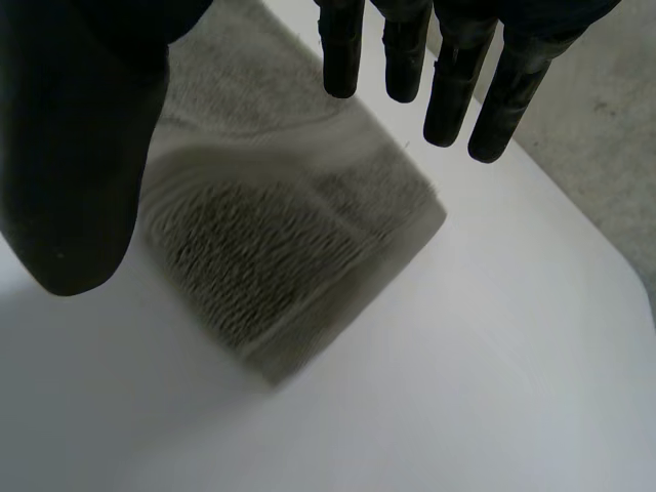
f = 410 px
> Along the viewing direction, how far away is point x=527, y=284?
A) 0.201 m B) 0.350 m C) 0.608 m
B
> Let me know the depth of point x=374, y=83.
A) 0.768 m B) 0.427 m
B
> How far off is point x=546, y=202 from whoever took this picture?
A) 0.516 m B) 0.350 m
A
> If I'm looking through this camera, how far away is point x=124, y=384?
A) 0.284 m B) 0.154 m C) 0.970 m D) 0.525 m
B
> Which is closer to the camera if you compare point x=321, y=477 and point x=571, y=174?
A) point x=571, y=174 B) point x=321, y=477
B
